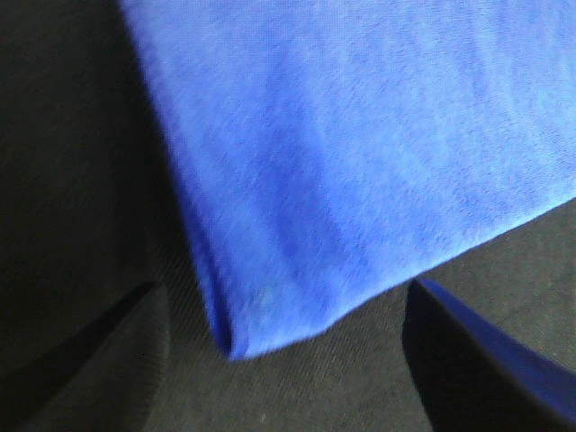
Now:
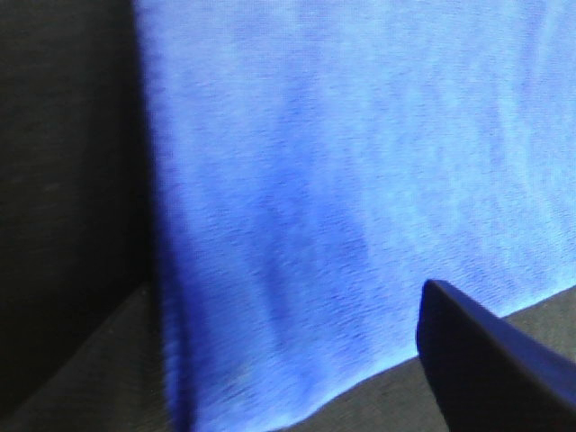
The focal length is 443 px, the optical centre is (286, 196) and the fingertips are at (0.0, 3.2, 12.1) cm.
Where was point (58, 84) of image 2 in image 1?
[68, 82]
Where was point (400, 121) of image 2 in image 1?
[380, 69]
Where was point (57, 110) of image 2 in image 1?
[72, 103]
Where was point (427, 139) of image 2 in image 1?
[408, 83]
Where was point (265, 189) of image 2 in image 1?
[263, 146]
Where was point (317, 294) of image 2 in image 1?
[322, 228]
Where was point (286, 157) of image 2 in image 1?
[278, 117]
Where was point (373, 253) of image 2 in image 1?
[369, 190]
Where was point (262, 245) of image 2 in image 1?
[268, 193]
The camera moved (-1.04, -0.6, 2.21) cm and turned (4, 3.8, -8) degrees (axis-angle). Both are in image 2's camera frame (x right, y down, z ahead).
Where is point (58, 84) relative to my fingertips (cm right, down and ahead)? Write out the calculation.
In image 1: (68, 82)
Lens distortion: small
Without the rotation = (68, 82) rotated by (-4, -3.8, 8) degrees = (51, 79)
Disparity in x = 51 − 58 = -7 px, too small to triangulate
Estimated depth ≈ 10.6 cm
Right of the camera = (x − centre x) × depth / focal length = (58 − 286) × 10.6 / 443 = -5.5 cm
Down from the camera = (y − centre y) × depth / focal length = (84 − 196) × 10.6 / 443 = -2.7 cm
Offset = (right, down, depth) − fingertips = (-5.5, -2.7, 10.6) − (0.0, 3.2, 12.1) = (-5.5, -5.9, -1.5) cm
Is that point where the fingertips would close? no
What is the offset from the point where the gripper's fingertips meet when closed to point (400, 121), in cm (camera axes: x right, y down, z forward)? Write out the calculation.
In image 1: (380, 69)
Lens distortion: small
Without the rotation = (380, 69) rotated by (-4, -3.8, 8) degrees = (363, 115)
Disparity in x = 363 − 400 = -37 px
Pixels from centre = 363 − 286 = 77 px
Depth = (focal length × move right − pixels from centre × move ahead) / disparity = (443 × (-1.04) − 77 × 2.21) / (-37) = (-460.72 − 170.17) / (-37) = -630.89 / (-37) = 17.1 cm
Right of the camera = (x − centre x) × depth / focal length = (400 − 286) × 17.1 / 443 = 4.4 cm
Down from the camera = (y − centre y) × depth / focal length = (121 − 196) × 17.1 / 443 = -2.9 cm
Offset = (right, down, depth) − fingertips = (4.4, -2.9, 17.1) − (0.0, 3.2, 12.1) = (4.4, -6.1, 5.0) cm
Is that point where the fingertips would close? no
